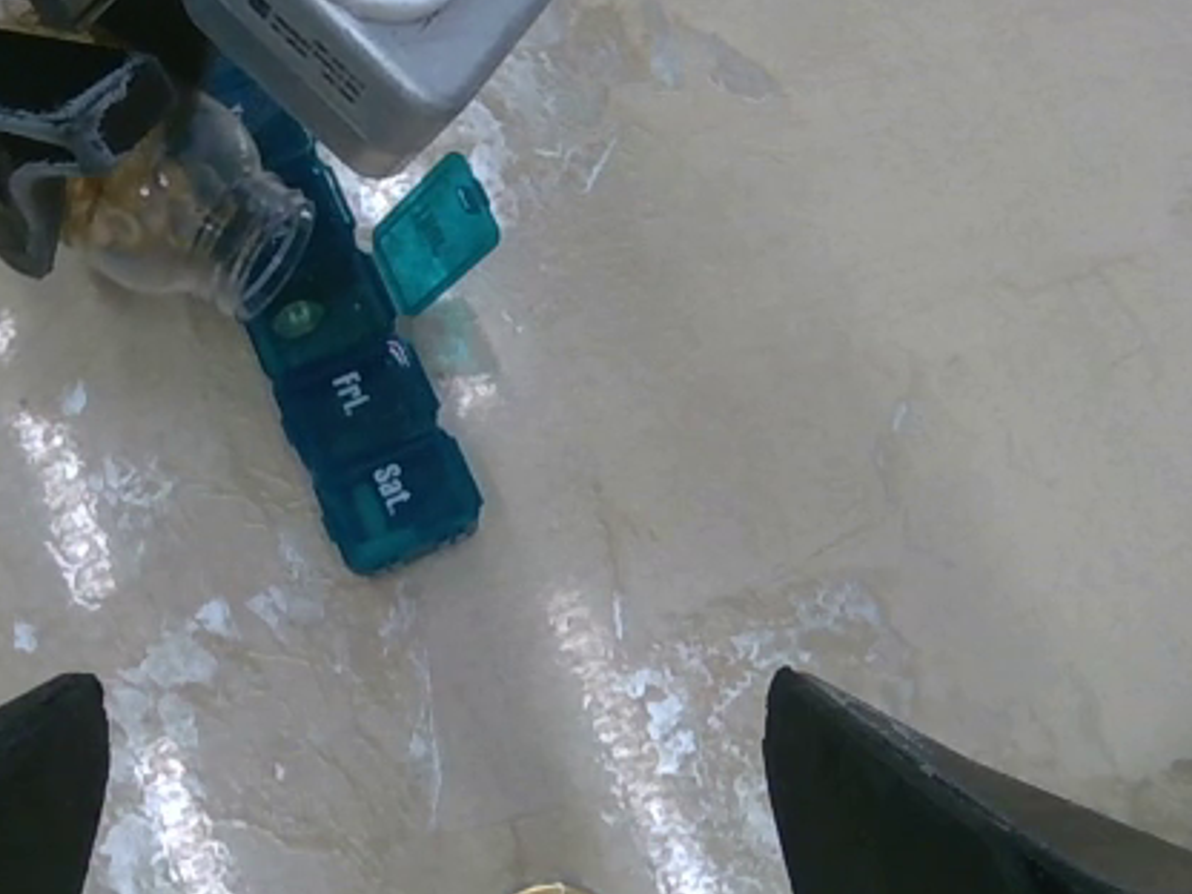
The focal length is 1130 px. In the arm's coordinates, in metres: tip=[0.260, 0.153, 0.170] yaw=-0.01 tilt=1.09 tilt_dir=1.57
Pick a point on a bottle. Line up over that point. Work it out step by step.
Bottle: at (187, 216)
Spot straight below the gripper: (450, 753)
Gap right in the image ~ -0.063 m
Gap up in the image ~ 0.125 m
Image right, in the arm's axes = (cos(yaw), sin(yaw)) = (cos(-0.01), sin(-0.01)) = (1.000, -0.010)
Image up, in the arm's axes = (-sin(yaw), cos(yaw)) = (0.010, 1.000)
Move = gap right * image right + gap up * image up = -0.063 * (1.000, -0.010) + 0.125 * (0.010, 1.000) = (-0.062, 0.126) m
New position = tip + move = (0.260, 0.153) + (-0.062, 0.126) = (0.198, 0.279) m
Length of the move = sqrt((-0.062)**2 + 0.126**2) = 0.140 m
Lined up already (within 0.02 m)? 0.140 >= 0.02, so no
